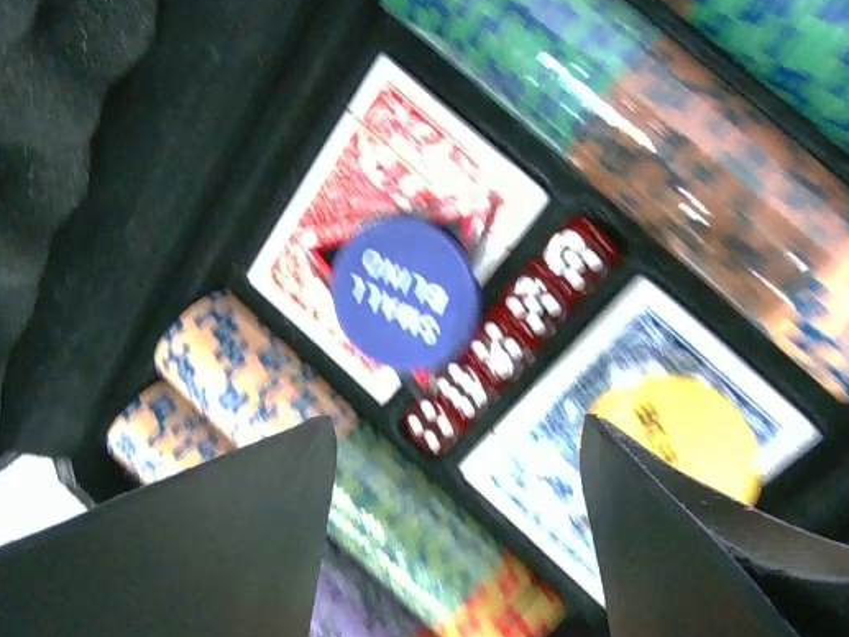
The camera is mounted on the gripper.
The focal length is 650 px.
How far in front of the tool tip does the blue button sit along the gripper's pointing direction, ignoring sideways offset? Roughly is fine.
6 centimeters along the approach axis.
